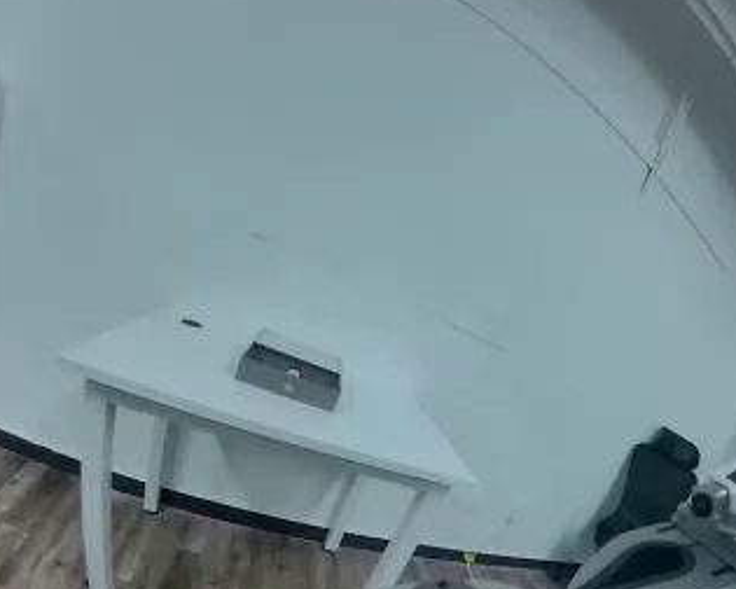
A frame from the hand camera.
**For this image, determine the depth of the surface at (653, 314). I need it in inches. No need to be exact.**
About 46 in.

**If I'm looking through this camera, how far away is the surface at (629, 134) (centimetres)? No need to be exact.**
About 110 cm.

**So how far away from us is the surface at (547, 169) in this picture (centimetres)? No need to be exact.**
About 108 cm.

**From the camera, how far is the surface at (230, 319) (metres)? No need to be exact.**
About 1.02 m.

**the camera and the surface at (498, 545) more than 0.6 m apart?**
Yes.

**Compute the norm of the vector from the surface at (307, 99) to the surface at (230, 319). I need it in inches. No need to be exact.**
About 25 in.

